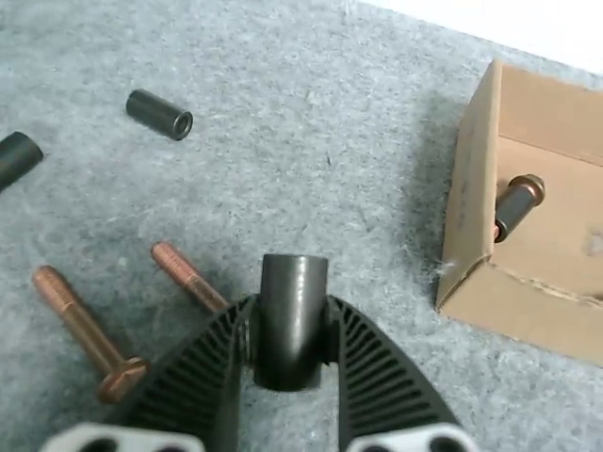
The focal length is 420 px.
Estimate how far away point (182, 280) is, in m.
0.188
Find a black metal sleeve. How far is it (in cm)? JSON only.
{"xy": [164, 117], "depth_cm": 23.8}
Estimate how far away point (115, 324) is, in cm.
17.7
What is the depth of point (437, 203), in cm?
24.8
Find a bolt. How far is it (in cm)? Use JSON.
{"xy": [122, 372], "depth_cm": 15.6}
